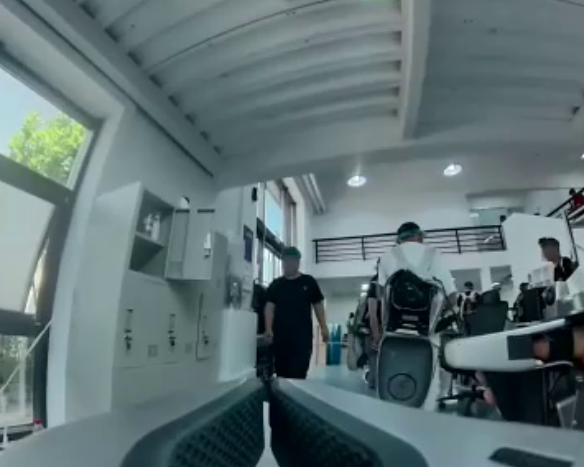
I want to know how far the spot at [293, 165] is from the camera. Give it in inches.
104.1
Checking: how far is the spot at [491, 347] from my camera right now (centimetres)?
15.6
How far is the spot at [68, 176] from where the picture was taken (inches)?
54.9
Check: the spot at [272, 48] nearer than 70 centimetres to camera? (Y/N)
N
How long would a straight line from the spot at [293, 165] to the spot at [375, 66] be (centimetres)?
122.8
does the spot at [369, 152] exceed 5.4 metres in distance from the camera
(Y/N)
N
